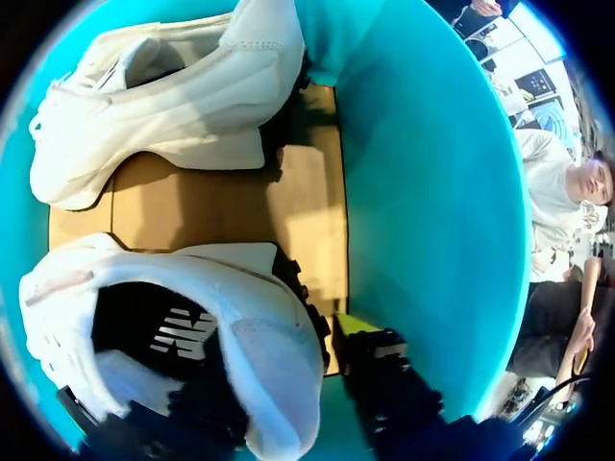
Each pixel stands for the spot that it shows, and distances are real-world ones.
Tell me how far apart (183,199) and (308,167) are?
0.103 m

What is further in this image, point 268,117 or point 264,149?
point 264,149

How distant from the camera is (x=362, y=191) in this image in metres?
0.136

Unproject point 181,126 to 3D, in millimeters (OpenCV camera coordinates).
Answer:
(-64, -56, 79)

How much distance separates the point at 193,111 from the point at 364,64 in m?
0.121

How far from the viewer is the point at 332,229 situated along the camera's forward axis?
0.527ft

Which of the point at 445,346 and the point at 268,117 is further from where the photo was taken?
the point at 268,117

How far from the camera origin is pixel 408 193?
0.293 feet

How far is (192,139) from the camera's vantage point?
100 millimetres

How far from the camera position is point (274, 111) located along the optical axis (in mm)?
101

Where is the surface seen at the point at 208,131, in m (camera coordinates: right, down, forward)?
(-0.056, -0.059, 0.095)

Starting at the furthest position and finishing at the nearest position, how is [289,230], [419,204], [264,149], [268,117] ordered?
[289,230] → [264,149] → [268,117] → [419,204]

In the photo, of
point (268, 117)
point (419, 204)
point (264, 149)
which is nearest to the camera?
point (419, 204)

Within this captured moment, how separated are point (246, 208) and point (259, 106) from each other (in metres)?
0.077

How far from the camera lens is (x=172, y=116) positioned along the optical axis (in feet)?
0.225

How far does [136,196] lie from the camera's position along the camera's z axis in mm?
124

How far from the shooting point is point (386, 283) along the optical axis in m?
0.110

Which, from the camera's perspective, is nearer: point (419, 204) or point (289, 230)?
point (419, 204)

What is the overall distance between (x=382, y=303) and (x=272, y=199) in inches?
4.20

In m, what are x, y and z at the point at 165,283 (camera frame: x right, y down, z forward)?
(-0.054, 0.019, 0.063)

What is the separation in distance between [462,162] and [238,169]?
0.143m

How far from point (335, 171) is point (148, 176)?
0.526 feet

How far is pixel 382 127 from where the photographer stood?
103 mm
